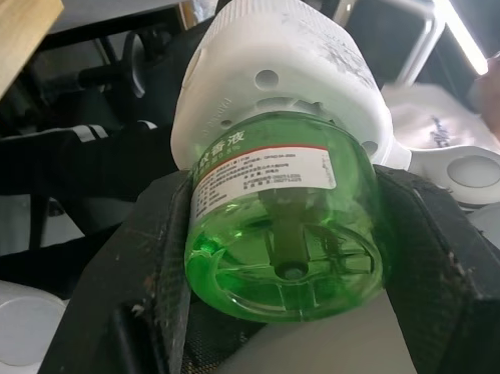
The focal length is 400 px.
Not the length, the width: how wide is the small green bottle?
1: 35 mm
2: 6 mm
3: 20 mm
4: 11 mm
1: 35 mm

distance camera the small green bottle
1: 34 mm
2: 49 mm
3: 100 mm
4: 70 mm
4: 70 mm

